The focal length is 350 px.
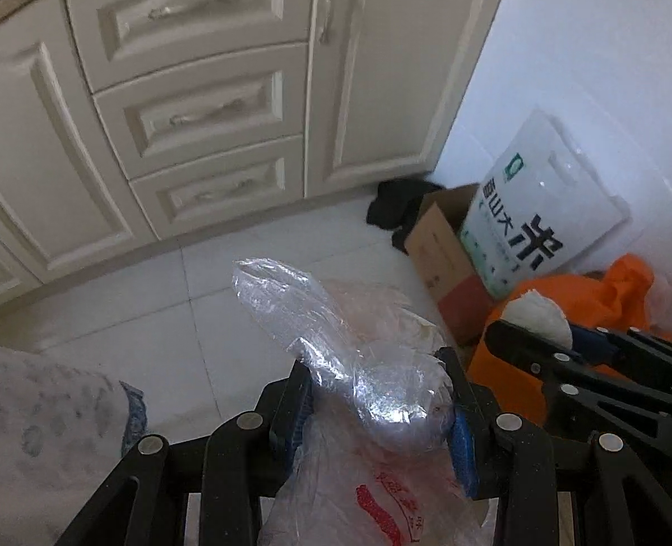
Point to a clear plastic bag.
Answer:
(353, 379)

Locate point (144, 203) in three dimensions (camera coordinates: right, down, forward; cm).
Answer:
(-29.3, -9.9, 47.4)

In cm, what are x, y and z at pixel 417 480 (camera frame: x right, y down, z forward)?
(2.3, 6.3, 9.2)

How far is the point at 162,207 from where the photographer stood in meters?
0.49

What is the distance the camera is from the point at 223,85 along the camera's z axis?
341 millimetres

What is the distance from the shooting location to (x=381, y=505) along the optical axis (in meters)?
0.09

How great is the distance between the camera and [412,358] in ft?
0.32

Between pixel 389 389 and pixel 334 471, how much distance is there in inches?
1.14

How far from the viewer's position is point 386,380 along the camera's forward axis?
0.10 m

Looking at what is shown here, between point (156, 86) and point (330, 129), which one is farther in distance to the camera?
point (330, 129)

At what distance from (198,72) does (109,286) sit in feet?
1.80

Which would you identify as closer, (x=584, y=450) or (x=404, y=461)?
(x=584, y=450)

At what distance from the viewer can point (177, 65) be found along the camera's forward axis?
0.30m

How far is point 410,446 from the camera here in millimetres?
88

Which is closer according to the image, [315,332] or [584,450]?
[584,450]

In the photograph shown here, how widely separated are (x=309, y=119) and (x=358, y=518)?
43.0 centimetres

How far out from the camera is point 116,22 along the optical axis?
8.94 inches

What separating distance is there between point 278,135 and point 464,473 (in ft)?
1.44
